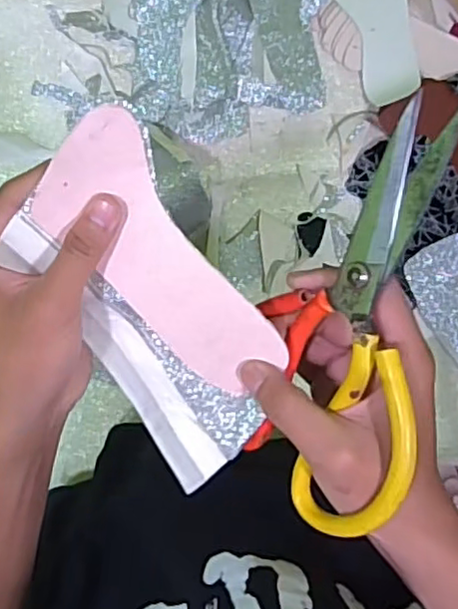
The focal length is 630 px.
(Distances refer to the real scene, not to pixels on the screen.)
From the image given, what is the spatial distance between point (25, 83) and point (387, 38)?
1.349 ft

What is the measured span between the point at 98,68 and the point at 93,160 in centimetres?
46.6

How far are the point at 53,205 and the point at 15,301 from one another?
0.05 metres

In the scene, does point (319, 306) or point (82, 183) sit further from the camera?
point (319, 306)

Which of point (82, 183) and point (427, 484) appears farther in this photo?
point (427, 484)

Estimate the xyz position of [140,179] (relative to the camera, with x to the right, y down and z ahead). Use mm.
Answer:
(-43, -61, 298)

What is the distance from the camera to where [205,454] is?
350mm

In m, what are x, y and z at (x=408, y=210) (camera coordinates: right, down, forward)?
(0.080, -0.043, 0.293)

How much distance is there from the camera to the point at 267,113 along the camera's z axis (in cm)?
71.0

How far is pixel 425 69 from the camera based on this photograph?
70.0cm

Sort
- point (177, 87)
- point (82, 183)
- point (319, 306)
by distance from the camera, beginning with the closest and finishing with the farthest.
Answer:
point (82, 183)
point (319, 306)
point (177, 87)

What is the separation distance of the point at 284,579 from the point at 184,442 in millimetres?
82

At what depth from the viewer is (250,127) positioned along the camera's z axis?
27.88 inches

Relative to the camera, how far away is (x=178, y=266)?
0.31 m

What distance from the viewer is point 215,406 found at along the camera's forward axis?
353 mm

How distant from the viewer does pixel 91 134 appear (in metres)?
0.28

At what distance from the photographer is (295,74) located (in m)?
0.71

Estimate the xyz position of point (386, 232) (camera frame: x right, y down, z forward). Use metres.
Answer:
(0.071, -0.034, 0.298)

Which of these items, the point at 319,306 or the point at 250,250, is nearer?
the point at 319,306

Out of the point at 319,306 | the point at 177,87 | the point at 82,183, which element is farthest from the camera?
the point at 177,87

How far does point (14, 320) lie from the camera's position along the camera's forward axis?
303 mm

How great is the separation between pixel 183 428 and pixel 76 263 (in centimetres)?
11.2

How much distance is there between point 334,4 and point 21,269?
1.832ft
